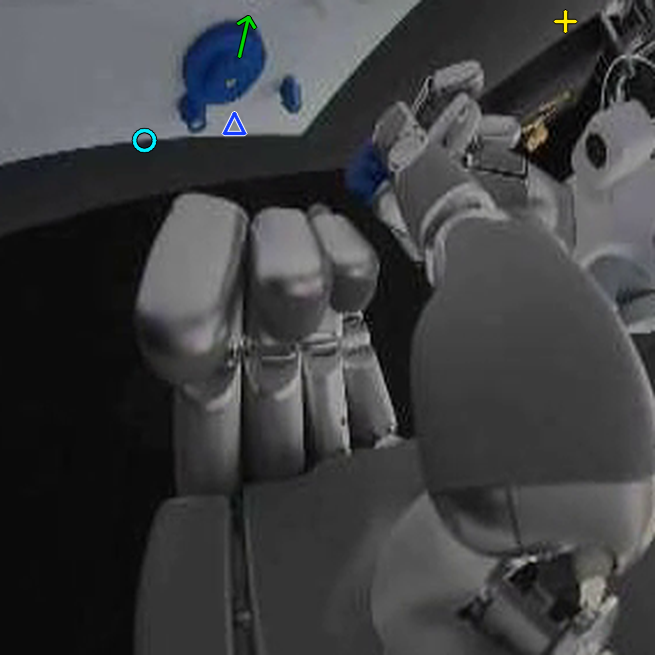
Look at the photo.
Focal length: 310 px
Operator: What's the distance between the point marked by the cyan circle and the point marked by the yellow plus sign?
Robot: 615 millimetres.
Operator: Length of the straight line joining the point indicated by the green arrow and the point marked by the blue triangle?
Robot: 106 millimetres.
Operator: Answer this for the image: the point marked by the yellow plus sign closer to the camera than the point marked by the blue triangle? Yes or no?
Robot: No.
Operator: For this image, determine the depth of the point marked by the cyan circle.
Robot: 213 millimetres.
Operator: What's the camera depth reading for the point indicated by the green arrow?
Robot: 161 millimetres.
